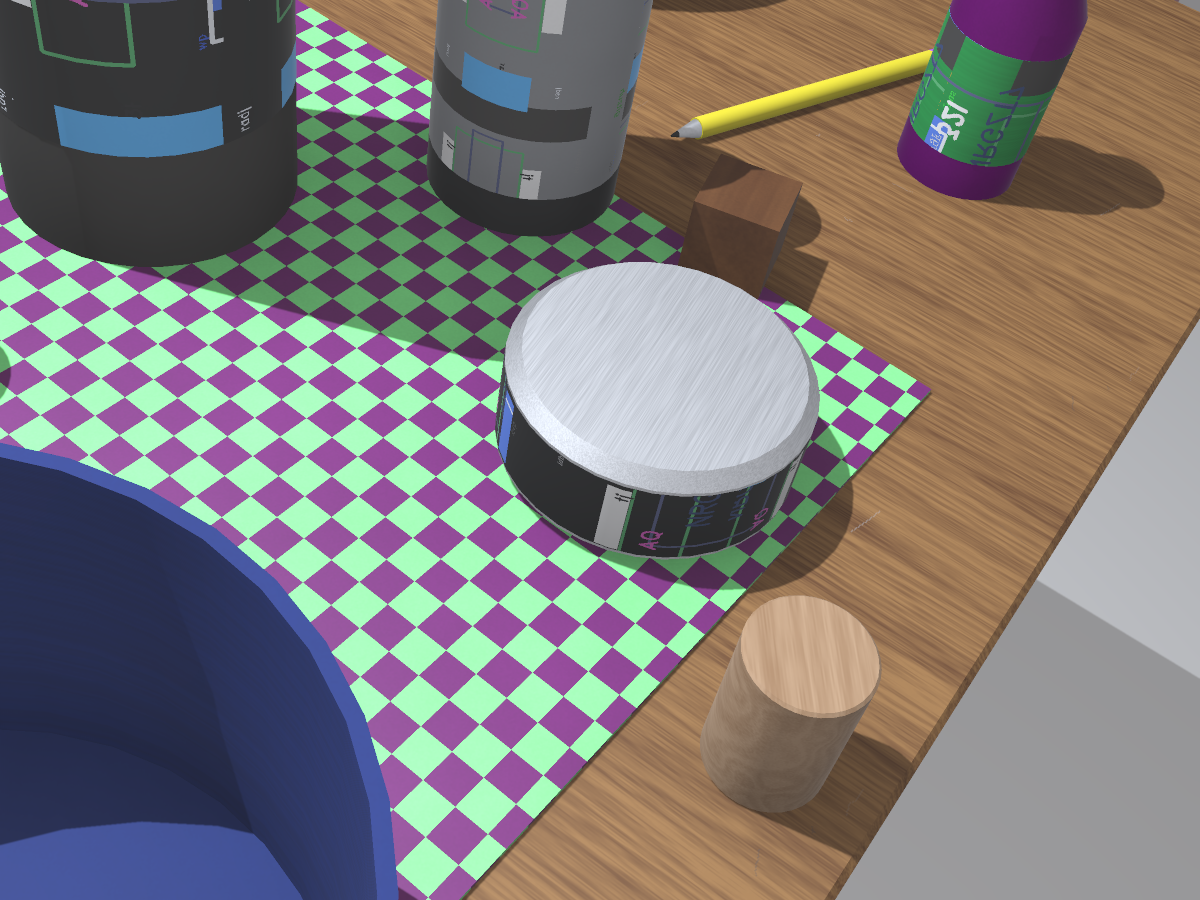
please estimate depth for point (1048, 795)
=> 51.7 in
in the picture how much farther away the can located at (654, 409) is than the cylinder located at (788, 702)
=> 2.4 in
What's the as-the-crow-flies distance from the cylinder located at (788, 702) to the can located at (654, 409)?
=> 3.6 in
